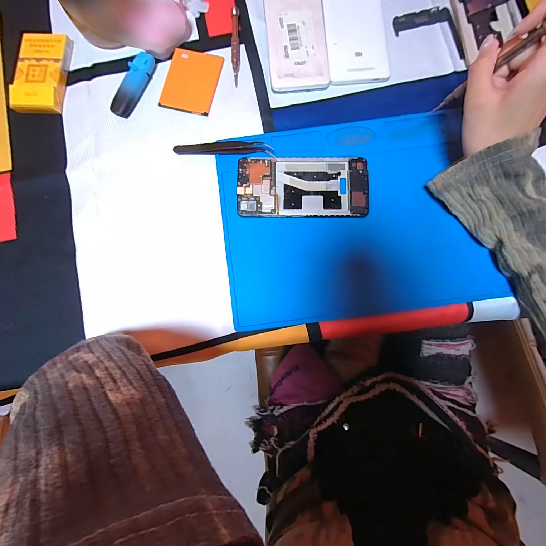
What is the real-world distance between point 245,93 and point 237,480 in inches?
45.36

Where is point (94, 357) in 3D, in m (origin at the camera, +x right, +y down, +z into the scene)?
(-0.122, 0.058, 0.179)

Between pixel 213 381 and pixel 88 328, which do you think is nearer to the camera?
pixel 88 328

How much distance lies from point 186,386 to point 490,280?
1.020 m

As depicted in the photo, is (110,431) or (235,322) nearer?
(110,431)

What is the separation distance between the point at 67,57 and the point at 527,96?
50.1 centimetres

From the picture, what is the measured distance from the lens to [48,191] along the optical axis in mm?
313

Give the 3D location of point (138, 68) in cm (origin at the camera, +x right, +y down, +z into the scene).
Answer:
(-16.4, -24.9, 32.0)

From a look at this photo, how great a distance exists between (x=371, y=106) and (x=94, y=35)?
36.4 cm

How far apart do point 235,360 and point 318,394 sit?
68.6 centimetres

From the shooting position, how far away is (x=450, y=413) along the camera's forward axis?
14.83 inches

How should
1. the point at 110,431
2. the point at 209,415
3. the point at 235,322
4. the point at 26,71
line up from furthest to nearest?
the point at 209,415 → the point at 26,71 → the point at 235,322 → the point at 110,431

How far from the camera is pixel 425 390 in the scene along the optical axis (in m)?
0.384

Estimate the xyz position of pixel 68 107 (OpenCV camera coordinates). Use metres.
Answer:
(-0.255, -0.206, 0.329)

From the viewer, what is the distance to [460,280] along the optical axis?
0.297 metres

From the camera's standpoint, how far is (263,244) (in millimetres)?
304

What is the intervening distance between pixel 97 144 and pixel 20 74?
12.6 cm

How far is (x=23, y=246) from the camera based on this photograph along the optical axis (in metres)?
0.313

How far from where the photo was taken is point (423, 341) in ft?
1.463

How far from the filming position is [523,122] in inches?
8.96

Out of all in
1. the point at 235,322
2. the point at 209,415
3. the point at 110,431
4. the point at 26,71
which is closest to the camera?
the point at 110,431

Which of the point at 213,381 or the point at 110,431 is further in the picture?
the point at 213,381

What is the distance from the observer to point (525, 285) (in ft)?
0.874
